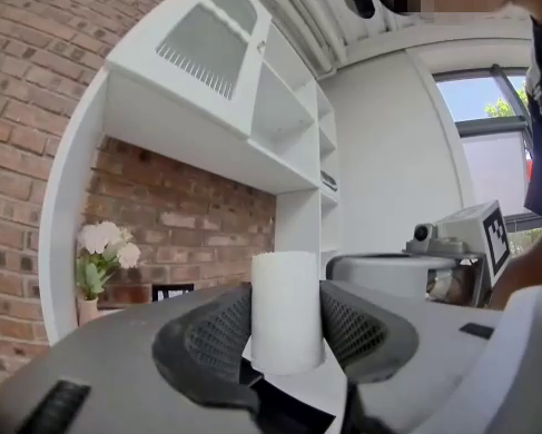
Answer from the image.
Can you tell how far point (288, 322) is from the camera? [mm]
94 mm
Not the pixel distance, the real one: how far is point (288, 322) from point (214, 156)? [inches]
18.0 in
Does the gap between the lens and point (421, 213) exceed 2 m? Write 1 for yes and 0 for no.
0
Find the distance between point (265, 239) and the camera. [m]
0.876 m
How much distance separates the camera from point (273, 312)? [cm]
9.8 cm
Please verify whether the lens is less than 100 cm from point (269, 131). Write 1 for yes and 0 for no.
1
